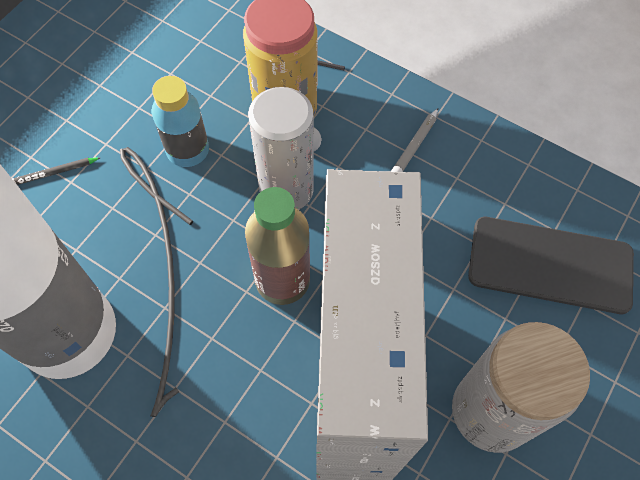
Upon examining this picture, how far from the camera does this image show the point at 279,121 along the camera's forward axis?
0.561 meters

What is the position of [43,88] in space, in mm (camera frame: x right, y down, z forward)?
(-294, -161, 738)

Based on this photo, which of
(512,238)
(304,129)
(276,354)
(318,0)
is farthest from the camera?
(318,0)

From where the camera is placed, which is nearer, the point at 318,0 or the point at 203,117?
the point at 203,117

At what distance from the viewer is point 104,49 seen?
0.760 meters

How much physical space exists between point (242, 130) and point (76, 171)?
17.1 cm

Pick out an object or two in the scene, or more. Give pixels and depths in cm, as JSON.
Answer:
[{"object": "bottle", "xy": [179, 122], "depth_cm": 63.3}, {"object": "box", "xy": [371, 327], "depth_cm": 40.2}]

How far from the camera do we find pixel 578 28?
1869 mm

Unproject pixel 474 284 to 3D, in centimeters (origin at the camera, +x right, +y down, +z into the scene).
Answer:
(14.3, 4.1, 64.2)

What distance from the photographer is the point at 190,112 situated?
2.084 ft

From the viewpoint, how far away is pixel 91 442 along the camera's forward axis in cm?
58.3

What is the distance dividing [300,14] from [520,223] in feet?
0.927

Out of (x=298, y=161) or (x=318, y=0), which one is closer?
(x=298, y=161)

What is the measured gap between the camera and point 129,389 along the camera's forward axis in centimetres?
60.3

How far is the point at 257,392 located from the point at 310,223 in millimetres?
170

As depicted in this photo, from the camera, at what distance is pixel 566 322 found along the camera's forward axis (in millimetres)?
631

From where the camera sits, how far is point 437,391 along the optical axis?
0.603 meters

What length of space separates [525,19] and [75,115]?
1489 mm
